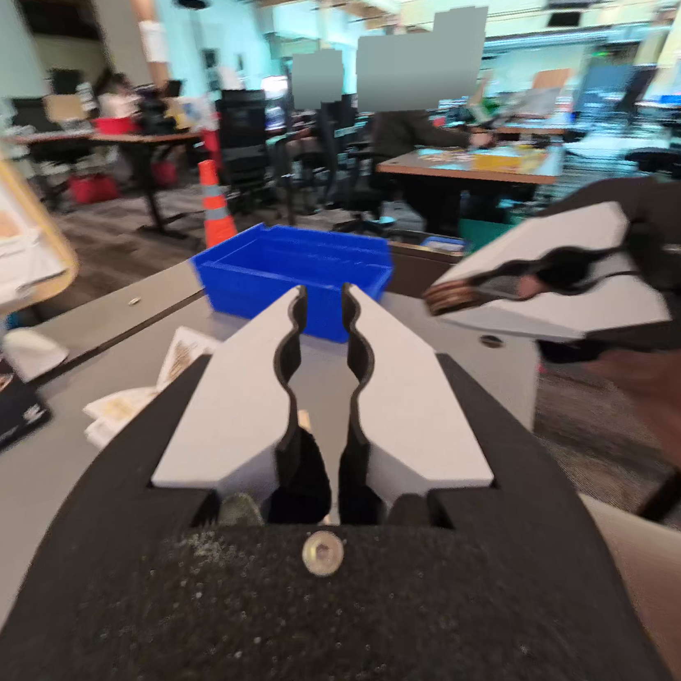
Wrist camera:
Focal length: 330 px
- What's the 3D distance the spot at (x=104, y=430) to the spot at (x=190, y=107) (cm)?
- Approximately 292 centimeters.
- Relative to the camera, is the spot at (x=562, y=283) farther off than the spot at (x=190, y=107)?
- No.
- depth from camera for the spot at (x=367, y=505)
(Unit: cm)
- Approximately 32 centimeters.
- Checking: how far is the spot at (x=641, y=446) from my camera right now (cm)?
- Approximately 116 centimeters.
